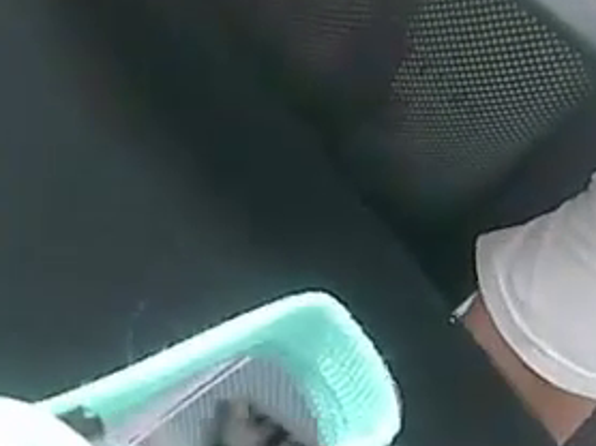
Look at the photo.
(1) How far off is point (314,176) from whoever took this picture? No need to be exact.
Solution: around 22 inches
(2) Say which is more distant from the camera: point (61,264) or point (434,339).
Solution: point (434,339)
(3) How far are point (322,224) and point (434,339) from each other? No need to be exact.
Solution: around 3 inches
(4) Looking at this photo, what's the depth of point (322,224)? No need to be exact.
Solution: around 21 inches
